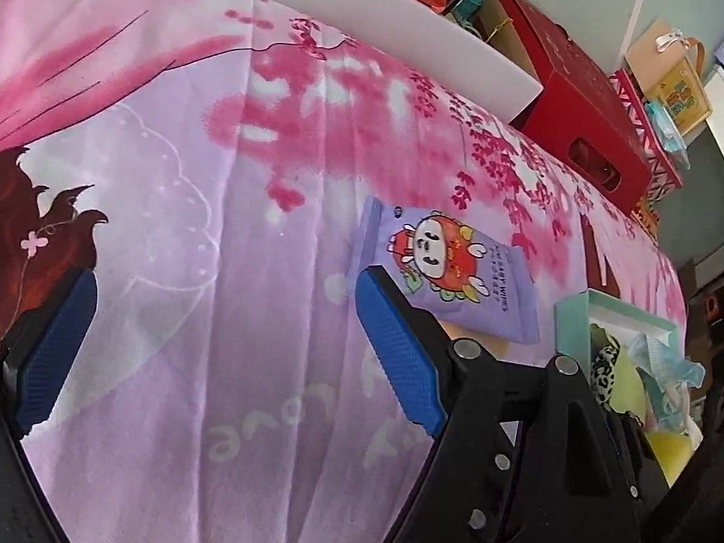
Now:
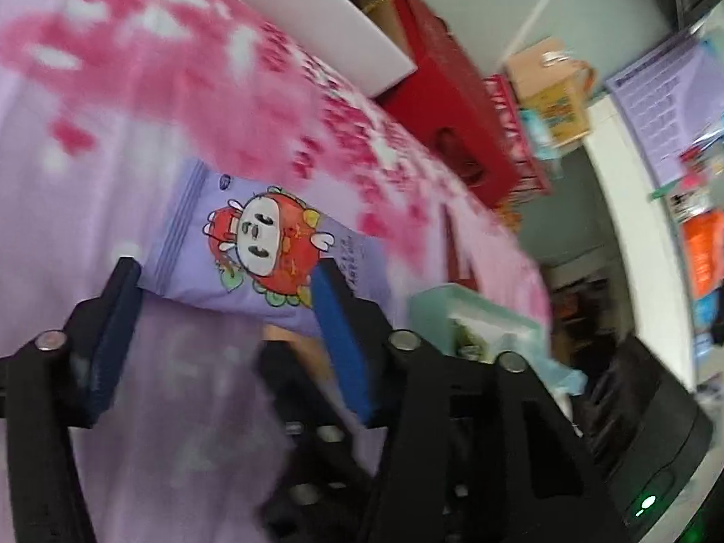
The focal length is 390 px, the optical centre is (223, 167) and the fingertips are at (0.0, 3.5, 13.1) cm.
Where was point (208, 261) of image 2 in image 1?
[395, 271]
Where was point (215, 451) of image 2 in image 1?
[399, 438]
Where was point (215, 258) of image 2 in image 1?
[400, 268]
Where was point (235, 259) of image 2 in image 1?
[414, 267]
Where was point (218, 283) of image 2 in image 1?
[404, 286]
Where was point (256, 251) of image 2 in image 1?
[429, 260]
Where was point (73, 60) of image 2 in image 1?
[270, 133]
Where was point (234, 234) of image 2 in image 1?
[412, 249]
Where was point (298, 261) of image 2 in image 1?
[460, 266]
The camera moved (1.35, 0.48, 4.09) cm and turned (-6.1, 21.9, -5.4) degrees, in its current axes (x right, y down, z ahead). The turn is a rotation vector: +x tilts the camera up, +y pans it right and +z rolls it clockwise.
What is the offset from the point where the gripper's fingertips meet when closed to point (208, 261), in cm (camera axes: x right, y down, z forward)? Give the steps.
Same point in image 1: (395, 271)
Lens distortion: too large to triangulate
Depth by eye ~ 12.7 cm
Right of the camera = (x - centre x) * depth / focal length = (208 - 223) * 12.7 / 390 = -0.5 cm
Down from the camera = (y - centre y) * depth / focal length = (261 - 167) * 12.7 / 390 = 3.1 cm
From the fingertips = (right, down, depth) - fingertips = (-0.5, 3.1, 12.7) - (0.0, 3.5, 13.1) = (-0.5, -0.4, -0.4) cm
Is that point where the fingertips would close? yes
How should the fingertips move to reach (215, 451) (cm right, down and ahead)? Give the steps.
Same point in image 1: (399, 438)
Lens distortion: too large to triangulate
Depth by eye ~ 11.2 cm
Right of the camera ~ -0.3 cm
Down from the camera ~ 10.1 cm
From the fingertips = (right, down, depth) - fingertips = (-0.3, 10.1, 11.2) - (0.0, 3.5, 13.1) = (-0.3, 6.6, -1.9) cm
Is that point where the fingertips would close? no
